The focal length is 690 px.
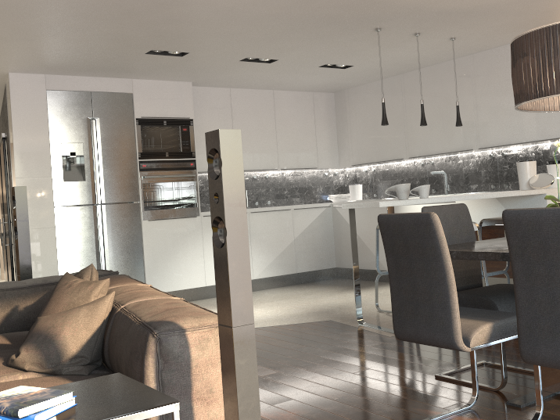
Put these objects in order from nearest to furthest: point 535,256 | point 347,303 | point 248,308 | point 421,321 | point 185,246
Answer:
point 248,308
point 535,256
point 421,321
point 347,303
point 185,246

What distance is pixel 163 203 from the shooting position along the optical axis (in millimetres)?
7841

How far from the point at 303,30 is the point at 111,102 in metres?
2.63

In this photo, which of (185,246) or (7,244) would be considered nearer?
(185,246)

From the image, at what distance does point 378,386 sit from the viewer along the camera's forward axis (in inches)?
148

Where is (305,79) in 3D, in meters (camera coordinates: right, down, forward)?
(0.31, -1.56, 8.22)

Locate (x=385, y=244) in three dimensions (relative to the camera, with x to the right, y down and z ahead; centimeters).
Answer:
(45, 15, 295)

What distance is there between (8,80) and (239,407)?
19.8 feet

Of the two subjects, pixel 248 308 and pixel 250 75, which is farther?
pixel 250 75

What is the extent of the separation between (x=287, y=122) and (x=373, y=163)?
1.24 m

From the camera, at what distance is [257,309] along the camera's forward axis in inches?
274

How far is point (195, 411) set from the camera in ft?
7.73

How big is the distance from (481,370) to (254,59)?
4289mm

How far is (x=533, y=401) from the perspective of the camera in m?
3.19

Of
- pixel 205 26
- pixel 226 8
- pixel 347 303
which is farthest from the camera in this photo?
pixel 347 303

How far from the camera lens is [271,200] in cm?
922

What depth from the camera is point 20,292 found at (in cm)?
417

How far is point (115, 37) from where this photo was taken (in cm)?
586

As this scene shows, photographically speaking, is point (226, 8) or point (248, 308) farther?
point (226, 8)

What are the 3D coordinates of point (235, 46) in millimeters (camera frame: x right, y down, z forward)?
(-398, -1496, 6353)

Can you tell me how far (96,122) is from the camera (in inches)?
294

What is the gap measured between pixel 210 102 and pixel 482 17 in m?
3.79

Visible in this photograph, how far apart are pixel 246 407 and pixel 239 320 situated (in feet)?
0.85
